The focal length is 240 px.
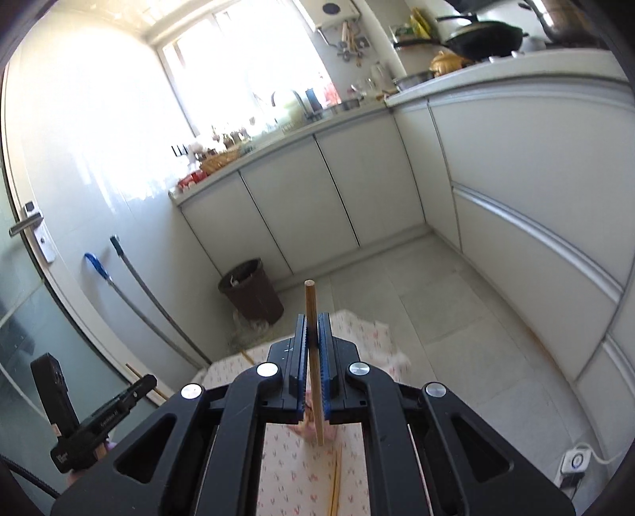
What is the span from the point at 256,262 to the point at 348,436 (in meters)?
1.015

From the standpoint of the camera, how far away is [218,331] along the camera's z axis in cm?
114.4

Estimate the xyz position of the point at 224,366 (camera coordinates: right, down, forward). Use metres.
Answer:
(-0.282, 0.332, 0.693)

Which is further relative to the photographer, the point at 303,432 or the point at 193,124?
the point at 193,124

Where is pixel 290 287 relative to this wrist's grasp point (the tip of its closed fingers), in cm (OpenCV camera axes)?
(-13.5, 11.5, 132.0)

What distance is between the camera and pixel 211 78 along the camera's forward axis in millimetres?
1363

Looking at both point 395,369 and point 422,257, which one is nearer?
point 395,369

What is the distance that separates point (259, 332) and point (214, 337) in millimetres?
231

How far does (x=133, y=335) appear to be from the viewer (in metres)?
0.641

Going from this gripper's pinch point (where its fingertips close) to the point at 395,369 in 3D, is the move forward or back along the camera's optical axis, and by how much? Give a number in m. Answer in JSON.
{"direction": "forward", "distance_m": 0.344}

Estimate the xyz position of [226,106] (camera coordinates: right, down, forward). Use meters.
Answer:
(-0.647, -1.159, 1.475)

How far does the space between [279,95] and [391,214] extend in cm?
96.1

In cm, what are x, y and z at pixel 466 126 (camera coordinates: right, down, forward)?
(43.2, -38.4, 51.1)

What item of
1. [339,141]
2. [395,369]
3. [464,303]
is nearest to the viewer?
[395,369]

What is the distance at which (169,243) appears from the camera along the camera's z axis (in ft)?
3.371

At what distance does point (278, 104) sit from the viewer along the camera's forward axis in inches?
47.85

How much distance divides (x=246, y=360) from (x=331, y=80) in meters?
1.692

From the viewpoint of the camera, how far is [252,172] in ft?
3.662

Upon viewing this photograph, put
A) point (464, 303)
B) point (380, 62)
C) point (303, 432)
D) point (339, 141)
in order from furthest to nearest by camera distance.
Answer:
point (380, 62) → point (339, 141) → point (464, 303) → point (303, 432)

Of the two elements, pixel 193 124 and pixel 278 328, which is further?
pixel 193 124

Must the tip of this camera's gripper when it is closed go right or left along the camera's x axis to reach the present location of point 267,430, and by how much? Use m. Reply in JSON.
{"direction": "left", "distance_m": 0.105}

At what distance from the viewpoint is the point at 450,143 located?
0.646 metres

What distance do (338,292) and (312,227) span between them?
1.187 ft

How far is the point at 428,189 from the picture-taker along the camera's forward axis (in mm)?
1033

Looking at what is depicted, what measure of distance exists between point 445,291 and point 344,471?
82.2 centimetres

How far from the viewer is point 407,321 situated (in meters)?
0.886

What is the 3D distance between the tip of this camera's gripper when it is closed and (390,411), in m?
0.077
